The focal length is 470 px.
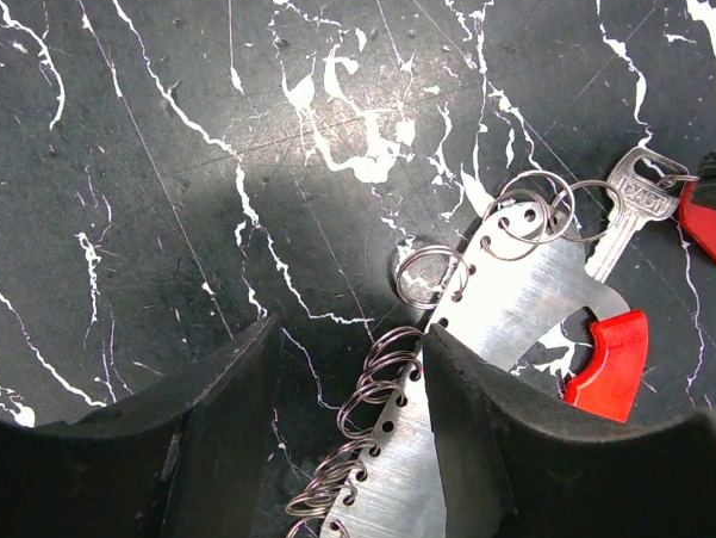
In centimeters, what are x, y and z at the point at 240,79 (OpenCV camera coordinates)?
(-3.5, -5.6, 13.7)

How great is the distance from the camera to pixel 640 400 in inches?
6.99

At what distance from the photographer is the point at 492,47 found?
0.147 meters

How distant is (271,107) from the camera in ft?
0.459

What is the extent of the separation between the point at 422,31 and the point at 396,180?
4.6 centimetres

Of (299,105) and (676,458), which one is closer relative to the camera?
(676,458)

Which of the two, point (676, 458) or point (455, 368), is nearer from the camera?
point (676, 458)

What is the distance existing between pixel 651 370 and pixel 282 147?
158 mm

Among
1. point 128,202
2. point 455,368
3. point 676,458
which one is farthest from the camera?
point 128,202

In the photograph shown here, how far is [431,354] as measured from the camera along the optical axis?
13.2cm

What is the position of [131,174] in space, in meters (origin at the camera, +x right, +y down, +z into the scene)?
(-0.067, -0.028, 0.137)

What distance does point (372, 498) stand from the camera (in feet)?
0.534

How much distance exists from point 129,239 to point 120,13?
63 mm

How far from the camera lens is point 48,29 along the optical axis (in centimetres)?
12.7

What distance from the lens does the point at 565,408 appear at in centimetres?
8.0

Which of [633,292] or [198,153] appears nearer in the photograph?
[198,153]

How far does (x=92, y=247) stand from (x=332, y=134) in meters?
0.080

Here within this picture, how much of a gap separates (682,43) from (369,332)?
0.144 meters

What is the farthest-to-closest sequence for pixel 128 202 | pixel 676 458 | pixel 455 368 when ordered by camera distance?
pixel 128 202 → pixel 455 368 → pixel 676 458

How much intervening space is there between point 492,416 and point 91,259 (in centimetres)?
12.2

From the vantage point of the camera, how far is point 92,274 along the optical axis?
0.457 ft

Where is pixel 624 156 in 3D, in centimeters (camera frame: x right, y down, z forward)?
(9.2, -3.9, 16.1)

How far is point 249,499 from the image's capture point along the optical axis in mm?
110
